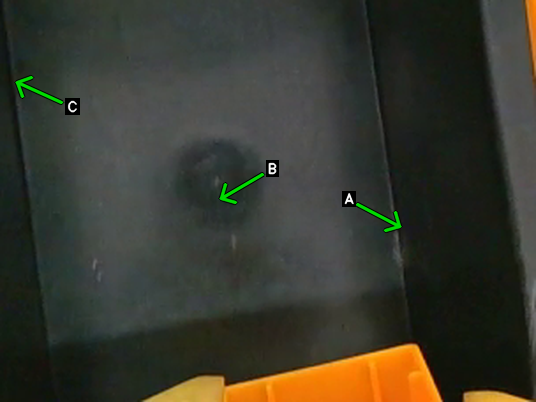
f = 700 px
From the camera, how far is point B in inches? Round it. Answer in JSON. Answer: {"estimate_in": 8}
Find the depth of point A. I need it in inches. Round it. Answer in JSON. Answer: {"estimate_in": 8}
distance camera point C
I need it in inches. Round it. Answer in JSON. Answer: {"estimate_in": 7}
